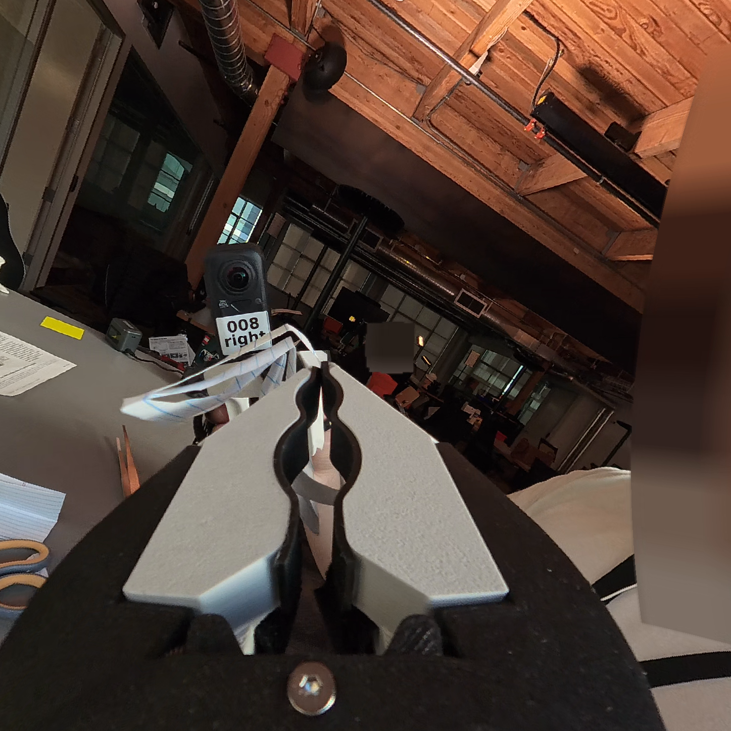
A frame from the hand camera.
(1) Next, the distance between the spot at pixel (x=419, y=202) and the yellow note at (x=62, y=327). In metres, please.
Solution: ~3.96 m
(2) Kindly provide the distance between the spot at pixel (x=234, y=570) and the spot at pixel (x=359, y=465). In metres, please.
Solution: ~0.04 m
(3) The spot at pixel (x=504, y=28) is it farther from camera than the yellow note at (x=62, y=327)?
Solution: Yes
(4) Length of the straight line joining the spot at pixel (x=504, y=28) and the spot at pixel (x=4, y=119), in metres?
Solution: ~3.20 m
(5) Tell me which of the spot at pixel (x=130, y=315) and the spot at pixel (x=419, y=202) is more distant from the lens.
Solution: The spot at pixel (x=419, y=202)
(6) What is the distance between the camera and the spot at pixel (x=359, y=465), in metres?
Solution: ~0.09 m
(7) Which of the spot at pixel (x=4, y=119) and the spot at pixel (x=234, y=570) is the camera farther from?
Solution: The spot at pixel (x=4, y=119)
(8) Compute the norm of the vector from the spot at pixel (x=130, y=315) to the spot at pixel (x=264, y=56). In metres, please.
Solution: ~2.61 m
